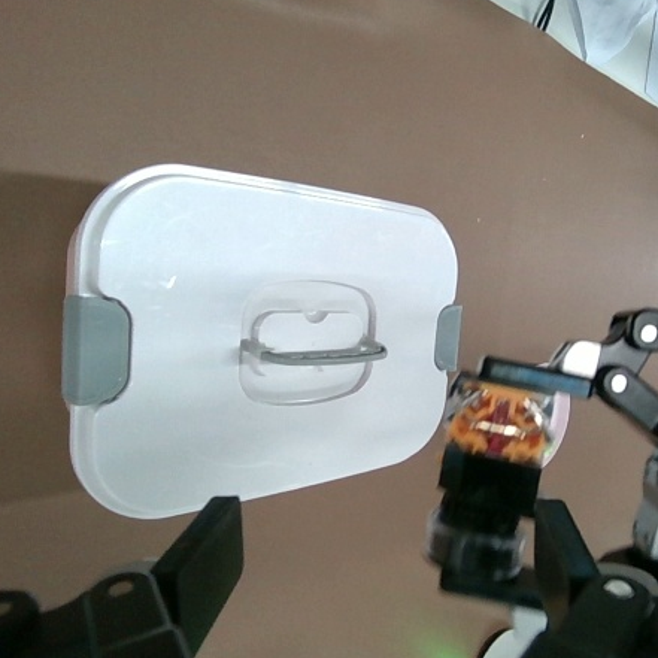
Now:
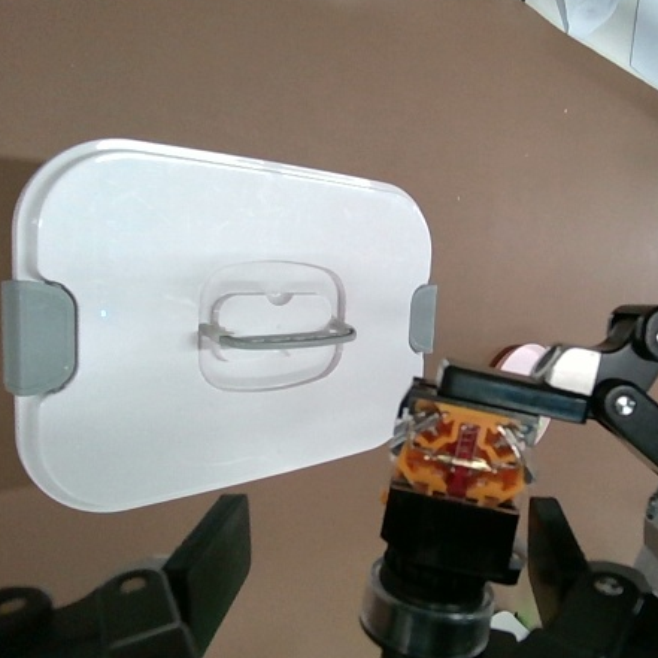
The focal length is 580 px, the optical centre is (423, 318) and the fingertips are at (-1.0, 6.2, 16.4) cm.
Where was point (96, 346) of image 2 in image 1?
[147, 360]
